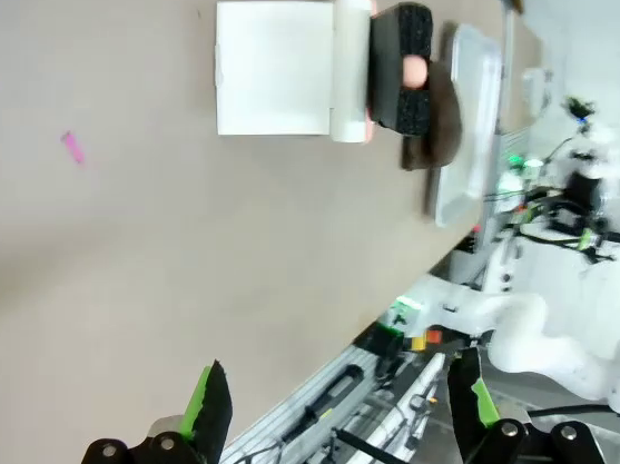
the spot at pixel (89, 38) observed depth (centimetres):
19.9
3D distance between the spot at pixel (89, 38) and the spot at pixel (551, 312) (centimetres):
411.7
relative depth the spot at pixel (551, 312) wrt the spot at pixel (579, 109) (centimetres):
164.2
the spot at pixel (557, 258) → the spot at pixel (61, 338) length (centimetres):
383.1
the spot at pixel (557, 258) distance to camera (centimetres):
320.0
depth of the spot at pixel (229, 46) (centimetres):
27.1
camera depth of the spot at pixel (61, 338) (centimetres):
23.3
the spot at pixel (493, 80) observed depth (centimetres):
78.5
